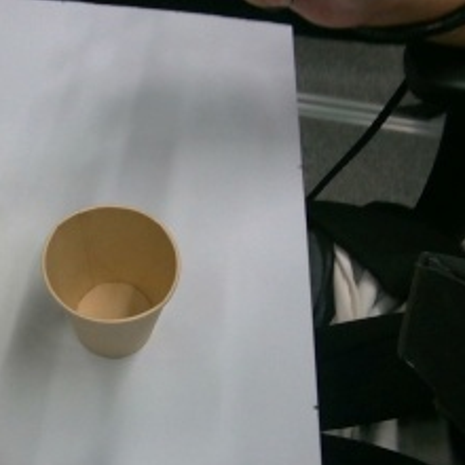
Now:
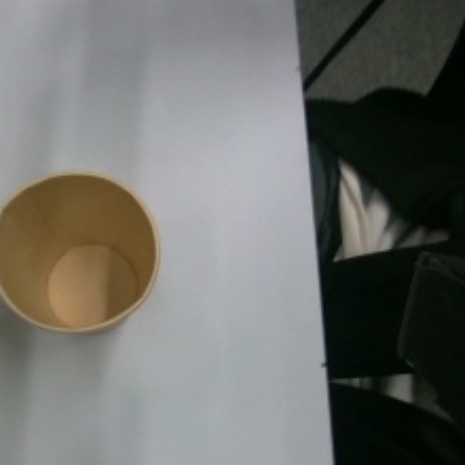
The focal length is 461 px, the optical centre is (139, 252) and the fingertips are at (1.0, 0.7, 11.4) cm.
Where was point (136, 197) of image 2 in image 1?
[165, 229]
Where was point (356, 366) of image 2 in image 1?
[347, 417]
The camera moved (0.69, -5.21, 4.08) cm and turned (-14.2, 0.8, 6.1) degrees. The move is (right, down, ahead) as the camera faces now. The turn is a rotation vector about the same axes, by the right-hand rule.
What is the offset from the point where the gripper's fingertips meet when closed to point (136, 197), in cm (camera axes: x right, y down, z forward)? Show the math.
Same point in image 1: (165, 229)
Lens distortion: small
Corrected for the turn = (165, 229) rotated by (14.2, -0.8, -6.1) degrees = (151, 108)
Shift in y = 108 - 197 = -89 px
Pixels from centre = 108 - 252 = -144 px
Depth = (focal length * move down - pixels from centre * move ahead) / shift = (461 * (-5.21) - (-144) * 4.08) / (-89) = (-2401.81 - (-587.52)) / (-89) = -1814.29 / (-89) = 20.4 cm
Right of the camera = (x - centre x) * depth / focal length = (136 - 139) * 20.4 / 461 = -0.1 cm
Down from the camera = (y - centre y) * depth / focal length = (197 - 252) * 20.4 / 461 = -2.4 cm
From the fingertips = (right, down, depth) - fingertips = (-0.1, -2.4, 20.4) - (1.0, 0.7, 11.4) = (-1.1, -3.1, 9.0) cm
Would closing now pinch that exact spot? no
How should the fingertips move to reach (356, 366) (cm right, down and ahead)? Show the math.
Same point in image 1: (347, 417)
Lens distortion: small
Corrected for the turn = (347, 417) rotated by (14.2, -0.8, -6.1) degrees = (339, 275)
Shift in y = 275 - 366 = -91 px
Pixels from centre = 275 - 252 = 23 px
Depth = (focal length * move down - pixels from centre * move ahead) / shift = (461 * (-5.21) - 23 * 4.08) / (-91) = (-2401.81 - 93.84) / (-91) = -2495.65 / (-91) = 27.4 cm
Right of the camera ≈ 13.0 cm
Down from the camera ≈ 6.9 cm
From the fingertips = (right, down, depth) - fingertips = (13.0, 6.9, 27.4) - (1.0, 0.7, 11.4) = (12.0, 6.2, 16.0) cm
Would closing now pinch that exact spot? no
